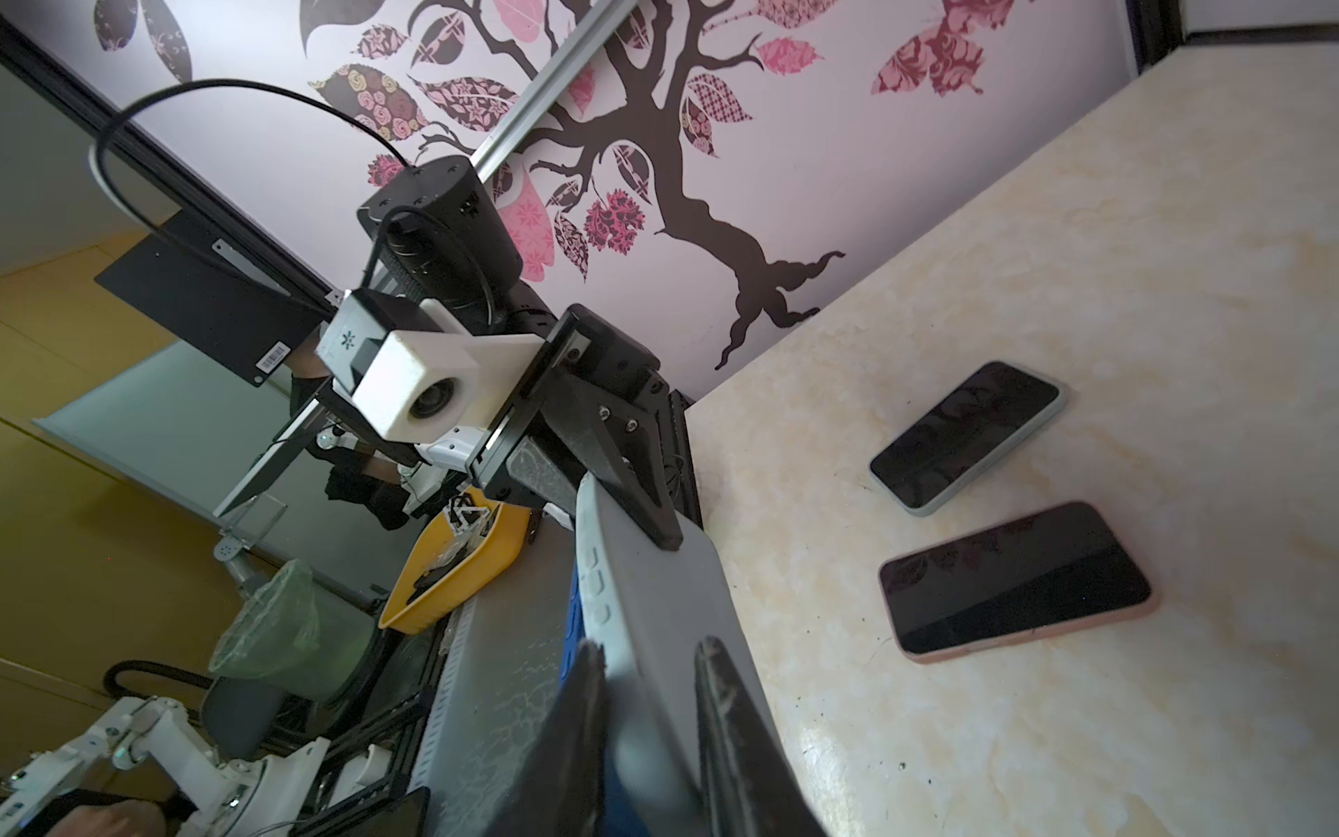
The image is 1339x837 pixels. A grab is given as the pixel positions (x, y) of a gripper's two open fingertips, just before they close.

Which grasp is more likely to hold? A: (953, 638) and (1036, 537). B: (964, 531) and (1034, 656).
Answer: B

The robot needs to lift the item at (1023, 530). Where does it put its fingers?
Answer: [[969, 529], [1024, 658]]

